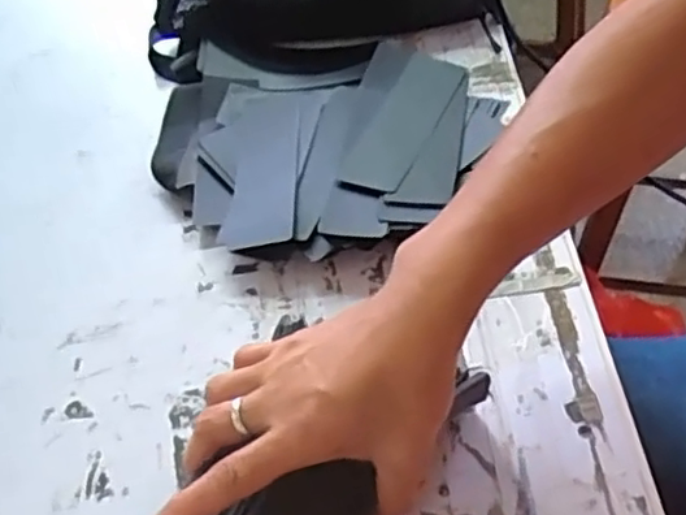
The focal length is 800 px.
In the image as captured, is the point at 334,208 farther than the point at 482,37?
No

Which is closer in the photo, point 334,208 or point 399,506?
point 399,506

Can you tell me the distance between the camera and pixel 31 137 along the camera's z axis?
63.5 cm

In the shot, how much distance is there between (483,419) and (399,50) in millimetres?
335

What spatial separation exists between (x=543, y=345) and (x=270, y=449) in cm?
19.9

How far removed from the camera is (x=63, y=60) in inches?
28.03

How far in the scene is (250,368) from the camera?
41.8cm

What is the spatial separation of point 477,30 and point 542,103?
0.293m

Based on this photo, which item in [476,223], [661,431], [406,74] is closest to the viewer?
[476,223]

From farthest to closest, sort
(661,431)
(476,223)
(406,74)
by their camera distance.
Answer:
(406,74) > (661,431) > (476,223)

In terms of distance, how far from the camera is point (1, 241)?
0.577m

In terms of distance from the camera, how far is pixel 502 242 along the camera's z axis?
382 millimetres

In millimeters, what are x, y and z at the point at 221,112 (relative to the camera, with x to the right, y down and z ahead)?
(-94, -113, 625)

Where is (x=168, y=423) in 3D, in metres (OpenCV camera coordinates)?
(-0.102, 0.097, 0.486)

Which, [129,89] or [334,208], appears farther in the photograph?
[129,89]

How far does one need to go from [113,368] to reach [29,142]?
22.4 cm

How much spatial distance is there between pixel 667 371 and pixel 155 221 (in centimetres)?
37.1

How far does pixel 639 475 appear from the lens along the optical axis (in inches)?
17.28

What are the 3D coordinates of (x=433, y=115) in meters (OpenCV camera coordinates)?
(0.068, -0.106, 0.591)

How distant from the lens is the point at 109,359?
1.691 ft

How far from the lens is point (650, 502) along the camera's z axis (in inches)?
16.91

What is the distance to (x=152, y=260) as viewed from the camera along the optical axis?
56.3 centimetres

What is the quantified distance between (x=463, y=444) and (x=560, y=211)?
149 millimetres
